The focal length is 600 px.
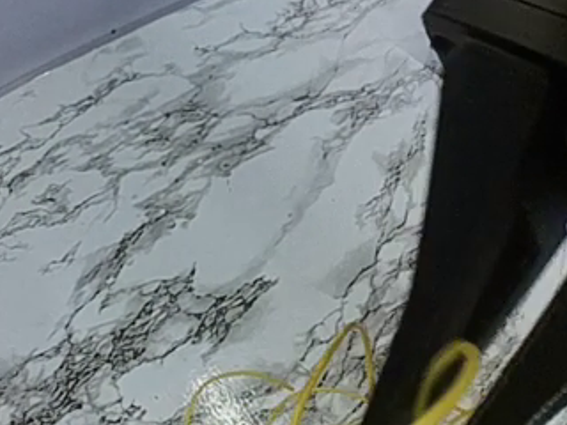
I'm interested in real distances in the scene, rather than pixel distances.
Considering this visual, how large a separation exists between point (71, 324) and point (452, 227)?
0.337m

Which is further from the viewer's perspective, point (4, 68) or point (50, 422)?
point (4, 68)

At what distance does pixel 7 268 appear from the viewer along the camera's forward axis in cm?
41.0

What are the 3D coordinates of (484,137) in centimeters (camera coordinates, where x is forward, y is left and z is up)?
(9.9, -3.5, 1.3)

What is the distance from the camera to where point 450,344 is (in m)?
0.102

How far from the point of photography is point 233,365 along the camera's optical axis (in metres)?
0.363

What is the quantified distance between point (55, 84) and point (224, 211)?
23.2cm

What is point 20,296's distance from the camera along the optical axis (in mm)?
395

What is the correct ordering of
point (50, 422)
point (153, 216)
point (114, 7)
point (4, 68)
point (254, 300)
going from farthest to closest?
point (114, 7) → point (4, 68) → point (153, 216) → point (254, 300) → point (50, 422)

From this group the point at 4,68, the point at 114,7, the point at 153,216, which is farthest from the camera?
the point at 114,7

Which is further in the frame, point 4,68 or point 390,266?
point 4,68

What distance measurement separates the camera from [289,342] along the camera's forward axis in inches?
14.64

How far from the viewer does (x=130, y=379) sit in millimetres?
358

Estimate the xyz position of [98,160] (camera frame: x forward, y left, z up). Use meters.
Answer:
(0.470, 0.151, 0.042)

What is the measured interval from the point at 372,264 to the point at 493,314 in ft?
0.921

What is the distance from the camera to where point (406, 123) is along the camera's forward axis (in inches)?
19.02

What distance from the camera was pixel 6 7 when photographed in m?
0.499

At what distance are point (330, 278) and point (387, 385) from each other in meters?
0.294

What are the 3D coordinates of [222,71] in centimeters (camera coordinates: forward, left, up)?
(52.9, 5.5, 12.7)

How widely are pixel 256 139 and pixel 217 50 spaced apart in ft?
0.410

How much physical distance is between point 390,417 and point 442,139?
5.1 cm

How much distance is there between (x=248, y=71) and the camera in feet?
1.731

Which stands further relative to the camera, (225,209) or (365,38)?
(365,38)
